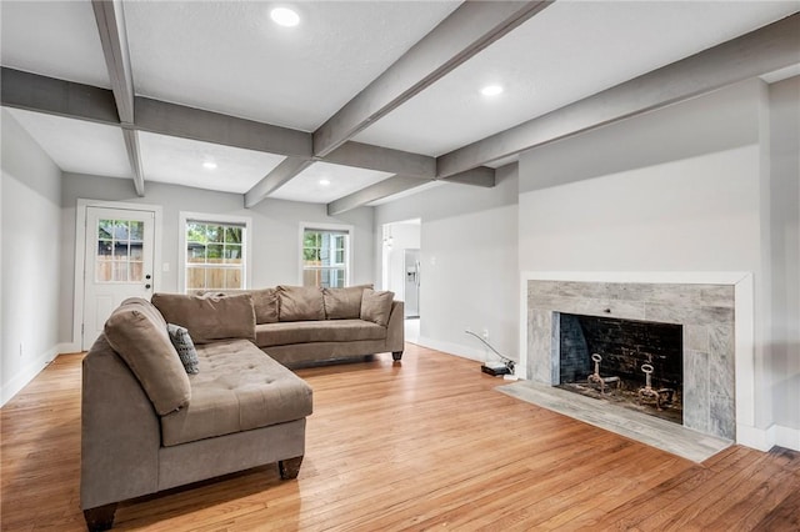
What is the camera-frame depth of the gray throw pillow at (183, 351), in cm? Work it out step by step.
Edge pixels: (170, 323), (195, 374)
Real span across the line of sight: about 36.0 cm
Span in the image = sqrt((195 - 170)^2 + (374 - 323)^2) = 57 px
Focal length: about 400 px
Depth = focal length * real span / span in the image = 400 * 36.0 / 57 = 252.6 cm
